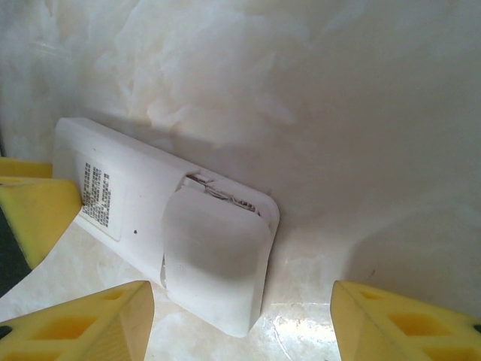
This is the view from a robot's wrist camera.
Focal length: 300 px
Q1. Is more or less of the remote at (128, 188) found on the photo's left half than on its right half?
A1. more

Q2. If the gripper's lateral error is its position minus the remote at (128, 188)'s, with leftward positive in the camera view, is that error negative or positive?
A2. negative

